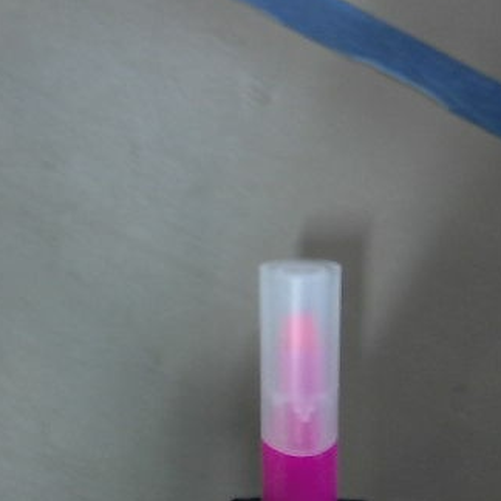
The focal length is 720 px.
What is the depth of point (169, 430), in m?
0.183
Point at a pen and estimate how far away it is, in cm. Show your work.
Position in the image: (297, 291)
Opposite edges: (263, 457), (336, 457)
Size in the image = 336 - 263 = 73 px
Actual size ≈ 1.5 cm
Depth = focal length × actual size / size in the image = 720 × 1.5 / 73 = 14.8 cm
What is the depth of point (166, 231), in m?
0.170
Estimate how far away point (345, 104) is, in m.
0.160
